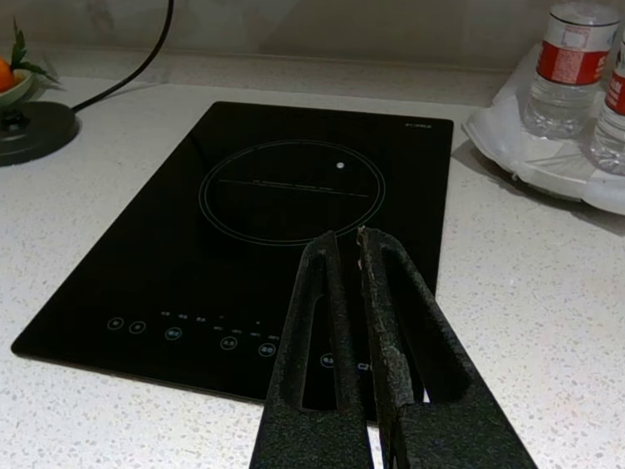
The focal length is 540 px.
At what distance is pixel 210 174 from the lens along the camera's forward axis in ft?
1.933

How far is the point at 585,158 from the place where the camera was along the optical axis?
1.749 feet

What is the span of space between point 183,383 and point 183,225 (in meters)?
0.186

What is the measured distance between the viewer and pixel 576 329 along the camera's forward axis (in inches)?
16.22

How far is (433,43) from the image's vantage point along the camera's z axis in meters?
0.682

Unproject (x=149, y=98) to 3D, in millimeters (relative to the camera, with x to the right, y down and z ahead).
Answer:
(-224, -186, 749)

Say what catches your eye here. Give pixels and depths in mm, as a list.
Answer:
- hob (280,236): 502 mm

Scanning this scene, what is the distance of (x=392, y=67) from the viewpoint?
0.709 m

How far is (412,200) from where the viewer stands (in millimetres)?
538

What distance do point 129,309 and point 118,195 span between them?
0.588 feet

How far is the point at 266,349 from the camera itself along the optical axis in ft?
1.315

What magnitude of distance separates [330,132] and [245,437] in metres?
0.398

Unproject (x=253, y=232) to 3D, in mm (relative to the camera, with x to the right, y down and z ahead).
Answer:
(-55, 0, 508)

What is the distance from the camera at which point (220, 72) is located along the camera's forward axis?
2.498ft

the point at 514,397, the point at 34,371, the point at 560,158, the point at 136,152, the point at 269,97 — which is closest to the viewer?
the point at 514,397

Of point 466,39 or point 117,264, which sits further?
point 466,39

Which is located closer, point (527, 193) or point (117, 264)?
point (117, 264)

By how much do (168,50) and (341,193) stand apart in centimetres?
39.1
